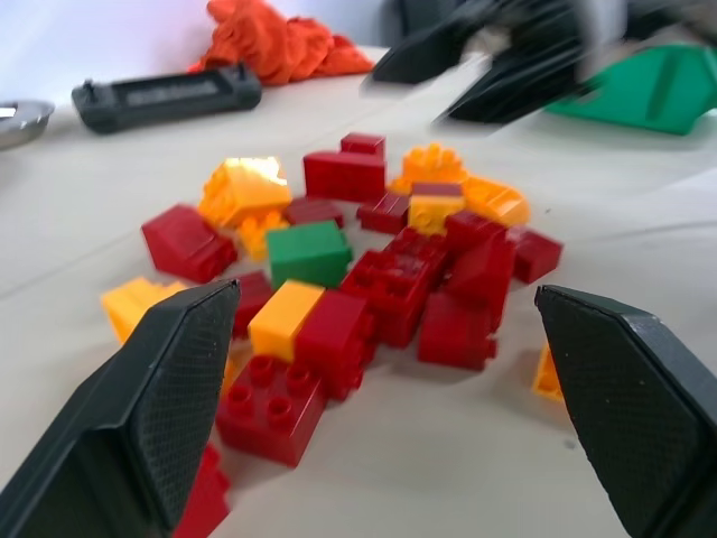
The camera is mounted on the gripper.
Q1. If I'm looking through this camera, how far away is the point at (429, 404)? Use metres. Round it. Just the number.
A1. 0.18

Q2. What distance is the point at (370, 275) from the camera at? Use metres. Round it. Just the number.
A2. 0.21

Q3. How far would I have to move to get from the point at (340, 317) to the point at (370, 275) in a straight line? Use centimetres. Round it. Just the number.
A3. 3

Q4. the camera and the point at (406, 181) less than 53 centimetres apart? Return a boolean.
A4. true

